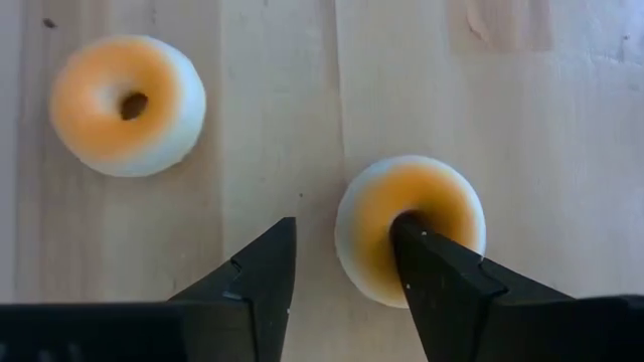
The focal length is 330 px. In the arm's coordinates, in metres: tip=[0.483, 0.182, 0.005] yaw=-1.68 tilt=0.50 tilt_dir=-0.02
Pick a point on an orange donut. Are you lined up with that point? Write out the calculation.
Orange donut: pixel (443, 201)
Where the gripper would land: (351, 234)
Gap right in the image: about 0.027 m
Gap up in the image: about 0.011 m
Image right, in the arm's axes = (cos(yaw), sin(yaw)) = (cos(-1.68), sin(-1.68)) = (-0.109, -0.994)
Image up, in the arm's axes = (-sin(yaw), cos(yaw)) = (0.994, -0.109)
Move = gap right * image right + gap up * image up = 0.027 * (-0.109, -0.994) + 0.011 * (0.994, -0.109) = (0.008, -0.028) m
New position = tip + move = (0.483, 0.182) + (0.008, -0.028) = (0.491, 0.154) m
Length of the move = sqrt(0.008^2 + (-0.028)^2) = 0.029 m
Lined up (within 0.02 m)? 0.029 >= 0.02, so no
